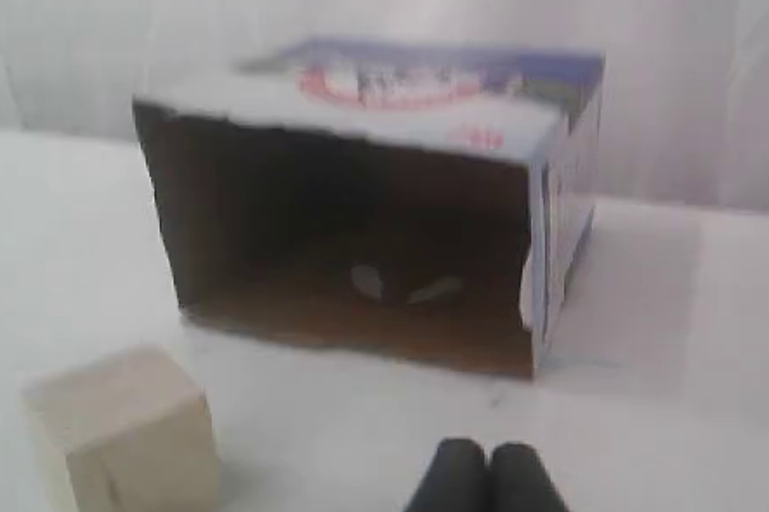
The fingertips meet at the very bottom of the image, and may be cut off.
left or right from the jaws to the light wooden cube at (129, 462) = Left
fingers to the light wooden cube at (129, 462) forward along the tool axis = 219 millimetres
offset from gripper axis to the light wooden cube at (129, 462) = 150 millimetres left, then 131 millimetres down
